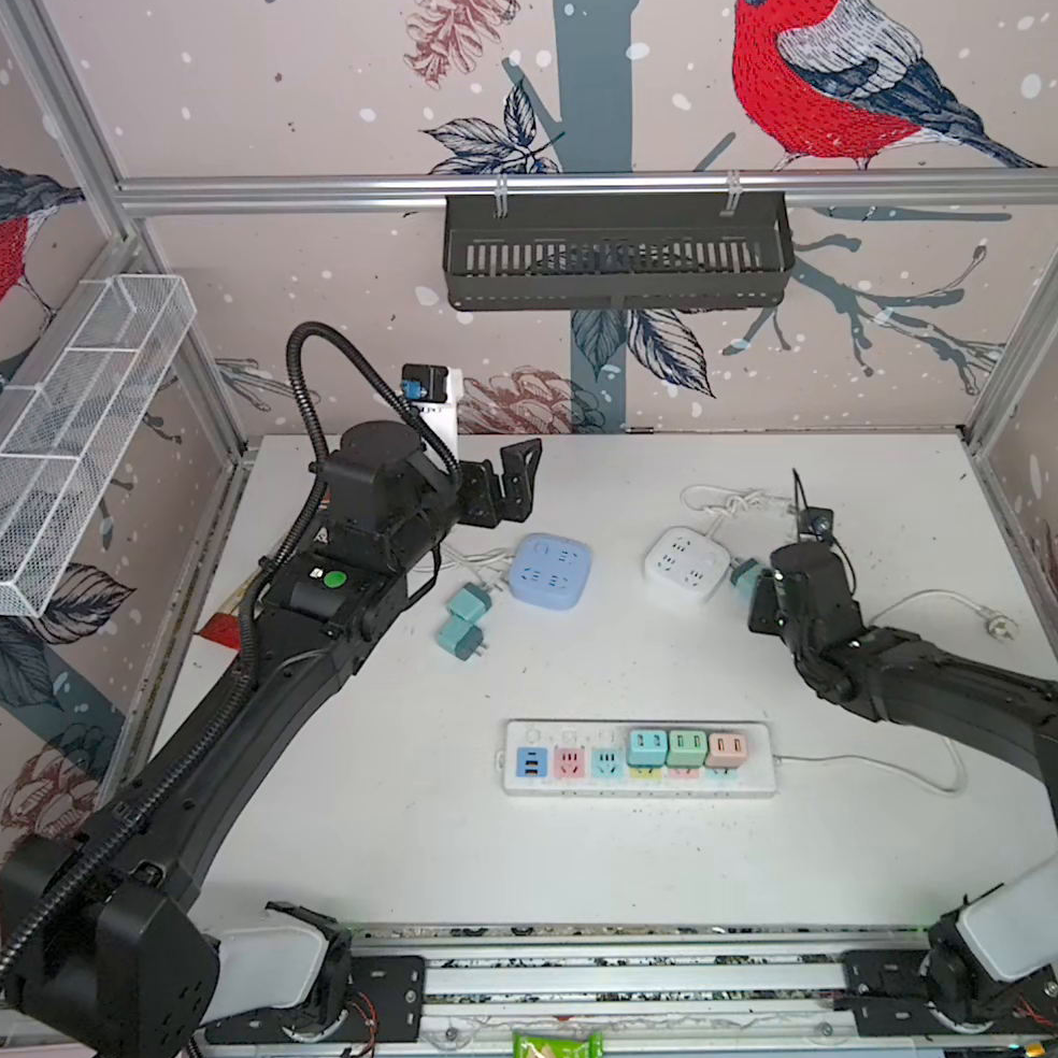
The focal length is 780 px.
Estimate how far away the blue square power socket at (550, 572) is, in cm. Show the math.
Edge pixels: (510, 566), (590, 578)
Actual span ≈ 10.9 cm
Apparent span = √((590 - 510)² + (578 - 566)²) = 81 px
Distance from the camera = focal length · actual span / apparent span = 780 · 10.9 / 81 = 105.0 cm
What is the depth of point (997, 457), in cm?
126.5
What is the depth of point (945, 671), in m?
0.60
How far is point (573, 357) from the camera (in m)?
1.18
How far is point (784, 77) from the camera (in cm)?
88.2
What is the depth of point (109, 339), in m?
0.91
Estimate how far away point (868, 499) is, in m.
1.15
